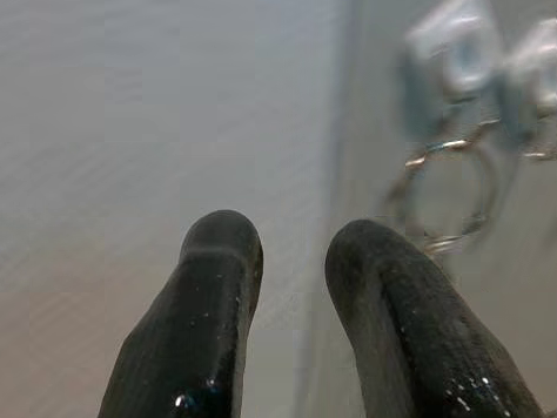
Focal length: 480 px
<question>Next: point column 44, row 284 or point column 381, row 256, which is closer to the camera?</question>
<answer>The closer one is point column 381, row 256.</answer>
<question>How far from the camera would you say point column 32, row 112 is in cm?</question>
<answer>Roughly 11.8 cm.</answer>
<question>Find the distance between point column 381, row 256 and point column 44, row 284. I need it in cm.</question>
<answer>9.7 cm or so.</answer>
